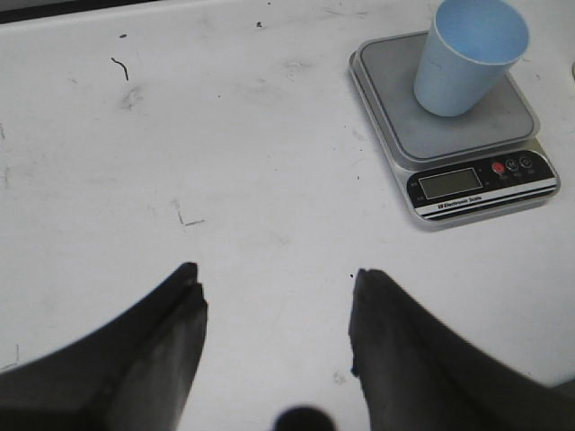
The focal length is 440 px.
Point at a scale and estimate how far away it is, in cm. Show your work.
Location: (476, 165)
Edges: (384, 152), (521, 93)
Apparent size = √((521 - 384)² + (152 - 93)²) = 149 px
True size ≈ 14.8 cm
Depth = focal length × true size / apparent size = 440 × 14.8 / 149 = 43.7 cm
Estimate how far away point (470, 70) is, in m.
0.338
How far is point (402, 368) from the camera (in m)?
0.089
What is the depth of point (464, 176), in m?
0.400
